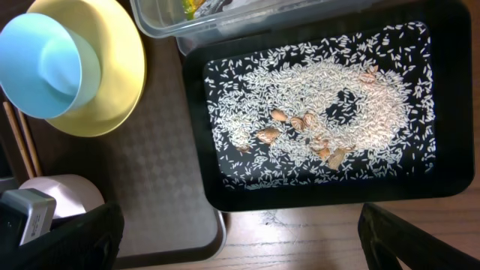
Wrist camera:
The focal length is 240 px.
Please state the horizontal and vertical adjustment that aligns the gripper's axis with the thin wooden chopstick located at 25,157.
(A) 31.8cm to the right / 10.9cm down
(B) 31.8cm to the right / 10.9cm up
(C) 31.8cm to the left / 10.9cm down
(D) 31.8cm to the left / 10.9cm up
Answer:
(C)
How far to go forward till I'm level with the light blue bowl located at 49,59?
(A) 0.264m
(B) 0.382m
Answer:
(A)
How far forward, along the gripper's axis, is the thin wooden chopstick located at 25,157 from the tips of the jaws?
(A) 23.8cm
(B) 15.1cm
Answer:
(A)
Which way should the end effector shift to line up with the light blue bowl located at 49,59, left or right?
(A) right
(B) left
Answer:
(B)
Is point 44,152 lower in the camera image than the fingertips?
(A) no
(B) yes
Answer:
(A)
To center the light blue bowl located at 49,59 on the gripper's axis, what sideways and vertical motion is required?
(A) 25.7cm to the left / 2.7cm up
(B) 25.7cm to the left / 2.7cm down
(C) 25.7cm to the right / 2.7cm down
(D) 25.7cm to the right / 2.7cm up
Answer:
(A)
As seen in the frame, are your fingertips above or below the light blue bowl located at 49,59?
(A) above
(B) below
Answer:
(B)
